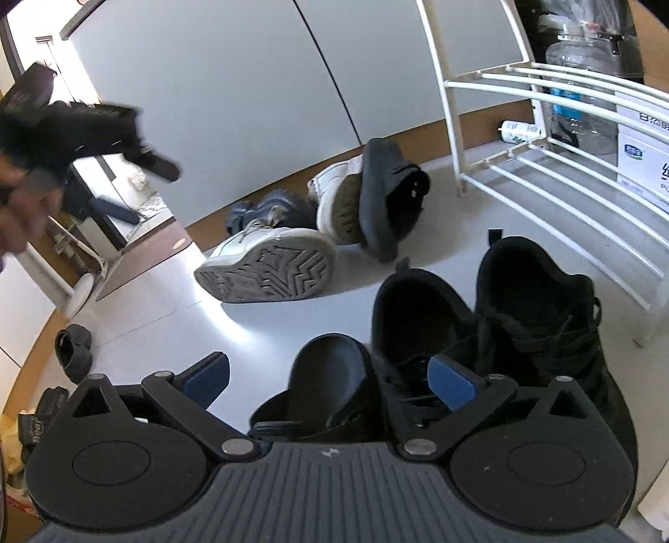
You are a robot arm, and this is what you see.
If the dark slipper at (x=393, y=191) started tipping sideways toward the white sneaker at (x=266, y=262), which side of the dark slipper, left or right as the camera sees it, would need a brace?
Options: right | left
-> left
If a zoomed-in crop is centered on the white sneaker and I want it on the dark slipper instead, which way do I slide the crop, right or left?
Options: right | left
-> right
